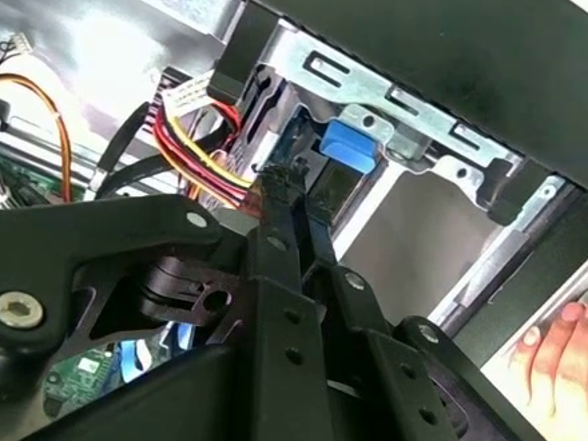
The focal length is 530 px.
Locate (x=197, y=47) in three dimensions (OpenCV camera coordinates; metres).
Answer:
(-0.053, -0.095, 0.291)

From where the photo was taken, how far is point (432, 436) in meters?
0.08

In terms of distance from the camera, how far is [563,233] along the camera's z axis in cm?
16.8

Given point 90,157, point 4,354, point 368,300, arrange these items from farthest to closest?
point 90,157, point 368,300, point 4,354

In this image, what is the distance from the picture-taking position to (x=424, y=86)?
14.2 centimetres

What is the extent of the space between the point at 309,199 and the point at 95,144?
0.20 meters

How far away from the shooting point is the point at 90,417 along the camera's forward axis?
0.208 feet

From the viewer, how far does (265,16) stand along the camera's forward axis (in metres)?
0.13

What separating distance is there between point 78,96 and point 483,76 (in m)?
0.23

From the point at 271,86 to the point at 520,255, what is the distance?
0.354 ft

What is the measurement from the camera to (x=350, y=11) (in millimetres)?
131

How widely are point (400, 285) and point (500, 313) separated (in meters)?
0.07

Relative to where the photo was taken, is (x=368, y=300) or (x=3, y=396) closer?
(x=3, y=396)

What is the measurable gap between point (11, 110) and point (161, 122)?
17.5 cm

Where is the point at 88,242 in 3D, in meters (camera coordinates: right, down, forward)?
(-0.034, 0.004, 0.086)

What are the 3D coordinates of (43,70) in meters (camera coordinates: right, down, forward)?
(-0.139, -0.084, 0.286)

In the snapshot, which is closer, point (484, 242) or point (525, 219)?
point (525, 219)

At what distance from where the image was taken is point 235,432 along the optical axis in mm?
69

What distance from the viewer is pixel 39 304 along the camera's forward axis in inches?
2.75

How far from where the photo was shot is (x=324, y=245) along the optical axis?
0.14m

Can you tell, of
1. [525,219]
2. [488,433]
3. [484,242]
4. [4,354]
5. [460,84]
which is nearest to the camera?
[4,354]

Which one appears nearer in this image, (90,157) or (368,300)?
(368,300)

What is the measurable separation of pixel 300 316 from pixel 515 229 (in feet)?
0.35
